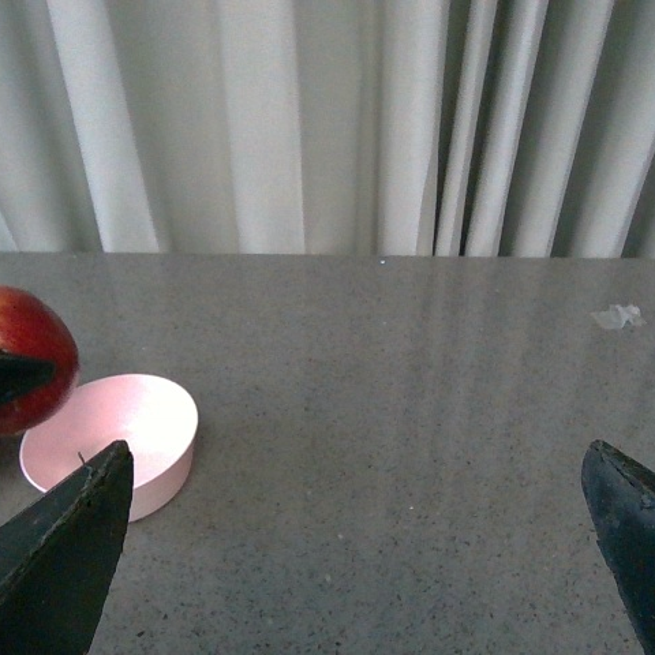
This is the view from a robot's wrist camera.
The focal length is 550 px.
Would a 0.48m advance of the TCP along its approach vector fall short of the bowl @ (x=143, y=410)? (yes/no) no
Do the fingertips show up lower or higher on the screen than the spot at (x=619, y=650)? higher
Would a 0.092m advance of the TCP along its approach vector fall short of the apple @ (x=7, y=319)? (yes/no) yes
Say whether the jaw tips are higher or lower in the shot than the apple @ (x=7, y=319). lower
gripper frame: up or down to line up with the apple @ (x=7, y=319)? down
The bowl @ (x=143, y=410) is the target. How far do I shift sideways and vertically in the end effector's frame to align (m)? 0.140m left and 0.192m down
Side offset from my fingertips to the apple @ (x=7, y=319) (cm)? 14.2cm left
